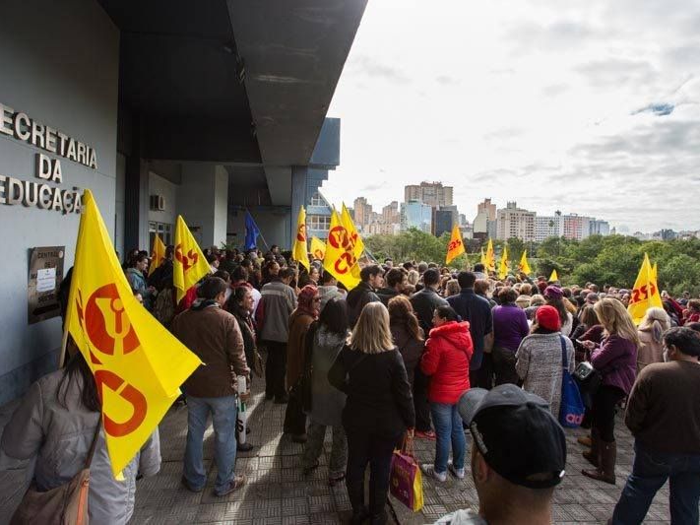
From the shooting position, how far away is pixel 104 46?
26.1ft

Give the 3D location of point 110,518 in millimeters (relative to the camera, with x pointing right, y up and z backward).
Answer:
(-1292, -1384, -2447)

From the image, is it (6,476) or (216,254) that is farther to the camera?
(216,254)

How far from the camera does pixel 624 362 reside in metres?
4.52

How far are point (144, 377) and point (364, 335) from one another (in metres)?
1.64

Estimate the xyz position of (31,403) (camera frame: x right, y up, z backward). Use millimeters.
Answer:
(-1609, -714, -2302)

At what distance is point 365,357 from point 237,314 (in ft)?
7.91

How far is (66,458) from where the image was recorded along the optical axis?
2318 millimetres

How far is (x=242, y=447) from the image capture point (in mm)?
4860

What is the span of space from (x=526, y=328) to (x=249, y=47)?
5.47 metres

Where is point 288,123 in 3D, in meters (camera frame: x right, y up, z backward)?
(-1.44, 3.29, -10.62)

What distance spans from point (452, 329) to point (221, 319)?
2133 mm

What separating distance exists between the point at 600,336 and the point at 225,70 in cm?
938

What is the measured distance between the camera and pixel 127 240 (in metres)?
13.6

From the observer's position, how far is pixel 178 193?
63.7 feet

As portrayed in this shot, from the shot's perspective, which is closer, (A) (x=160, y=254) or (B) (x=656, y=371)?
(B) (x=656, y=371)

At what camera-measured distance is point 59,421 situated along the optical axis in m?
2.31

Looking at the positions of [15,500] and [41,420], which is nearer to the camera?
[41,420]

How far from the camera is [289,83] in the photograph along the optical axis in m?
7.93

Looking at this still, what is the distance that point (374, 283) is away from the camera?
20.5 feet

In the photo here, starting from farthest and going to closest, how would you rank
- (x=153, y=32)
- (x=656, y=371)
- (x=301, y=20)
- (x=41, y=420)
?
1. (x=153, y=32)
2. (x=301, y=20)
3. (x=656, y=371)
4. (x=41, y=420)

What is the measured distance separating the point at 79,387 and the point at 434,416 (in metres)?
3.13

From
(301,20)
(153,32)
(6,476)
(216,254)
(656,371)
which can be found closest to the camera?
(656,371)
